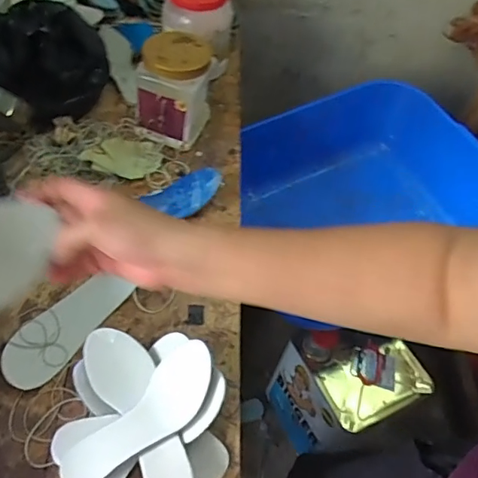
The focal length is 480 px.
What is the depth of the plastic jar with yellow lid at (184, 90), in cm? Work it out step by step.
Opposite edges: (191, 34), (156, 141)
Actual size ≈ 20.8 cm
Apparent size = √((191 - 156)² + (141 - 34)²) = 113 px
Depth = focal length × actual size / apparent size = 480 × 20.8 / 113 = 88.4 cm
